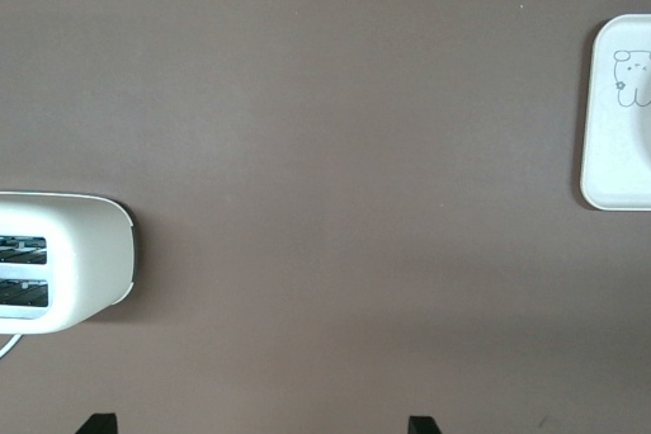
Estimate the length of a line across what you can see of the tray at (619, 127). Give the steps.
Real size ≈ 22.3 cm
Edge pixels: (637, 14), (637, 210)
Size in the image = 210 - 14 = 196 px
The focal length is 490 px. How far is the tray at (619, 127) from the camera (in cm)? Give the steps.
Distance = focal length · real size / size in the image = 490 · 22.3 / 196 = 55.8 cm
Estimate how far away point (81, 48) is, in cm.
58.6
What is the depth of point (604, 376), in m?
0.625
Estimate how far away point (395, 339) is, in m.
0.626
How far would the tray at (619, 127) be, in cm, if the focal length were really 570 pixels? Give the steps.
Distance = focal length · real size / size in the image = 570 · 22.3 / 196 = 64.9 cm
